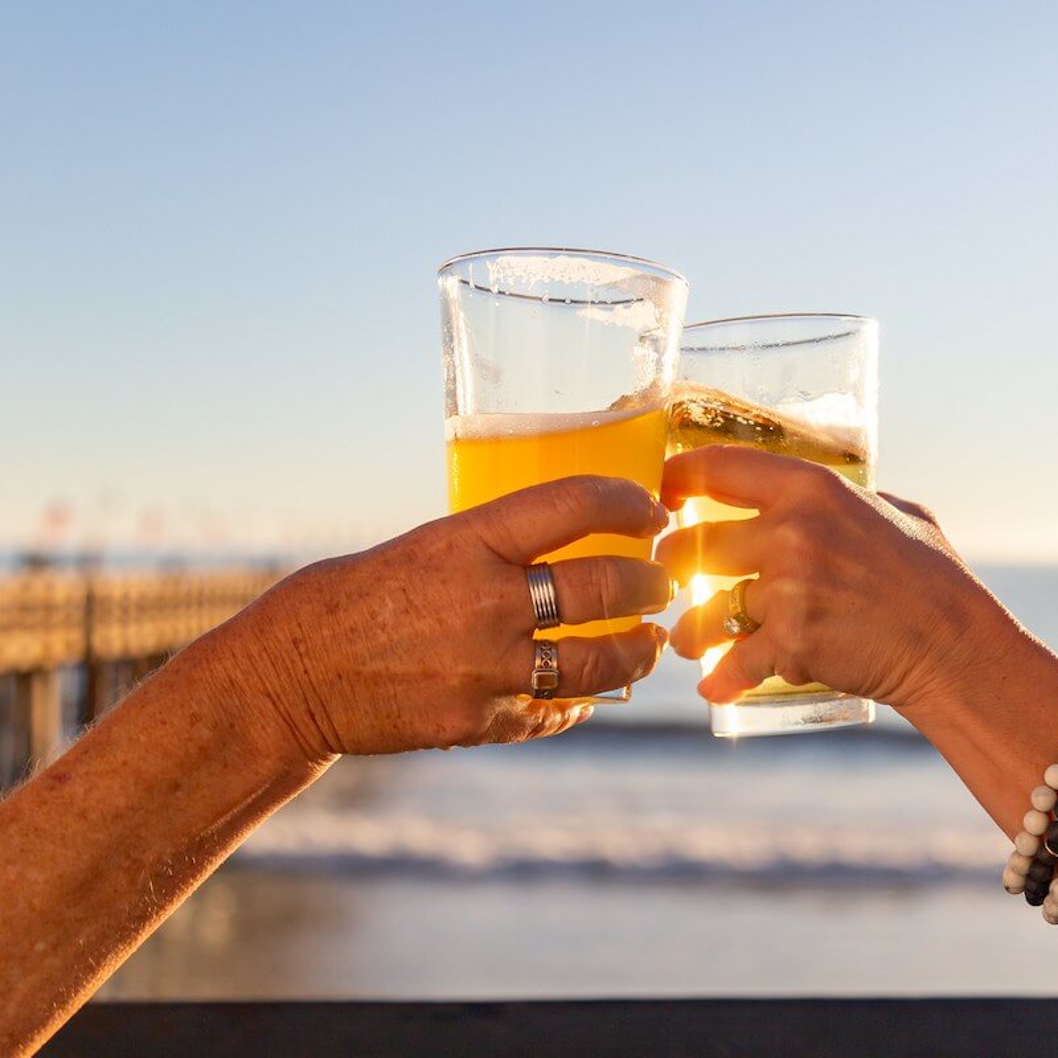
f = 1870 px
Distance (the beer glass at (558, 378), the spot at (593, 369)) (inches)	0.5
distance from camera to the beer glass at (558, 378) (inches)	25.3
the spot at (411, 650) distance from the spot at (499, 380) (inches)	4.3
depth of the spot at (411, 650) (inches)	23.0
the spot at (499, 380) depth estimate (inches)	25.3
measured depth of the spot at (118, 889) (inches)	22.6
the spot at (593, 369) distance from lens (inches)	25.4
